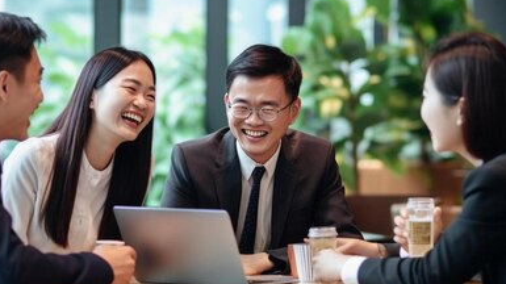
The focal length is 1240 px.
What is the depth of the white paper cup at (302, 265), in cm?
325.4
